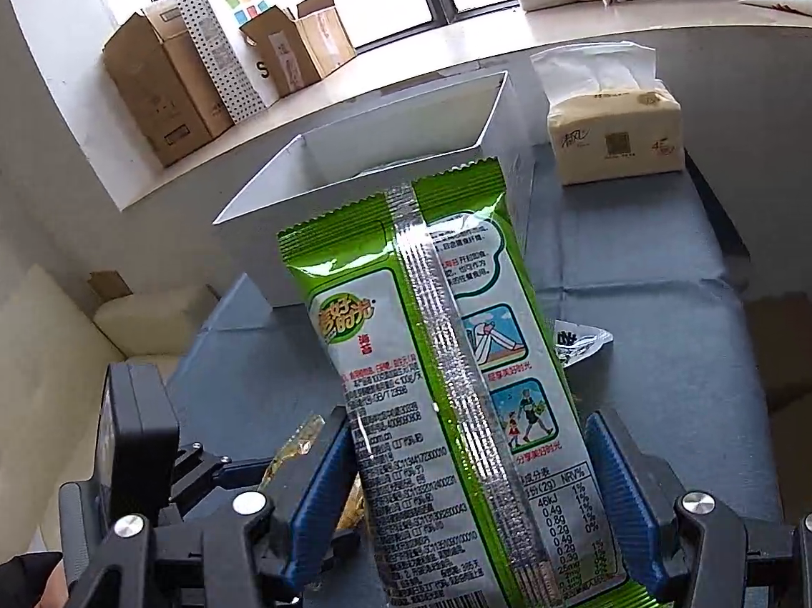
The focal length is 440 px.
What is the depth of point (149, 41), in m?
0.65
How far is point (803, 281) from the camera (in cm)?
59.7
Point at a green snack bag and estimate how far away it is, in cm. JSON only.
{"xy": [496, 555], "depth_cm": 9.6}
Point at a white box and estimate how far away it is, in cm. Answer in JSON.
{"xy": [436, 126], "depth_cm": 48.6}
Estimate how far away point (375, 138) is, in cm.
51.0
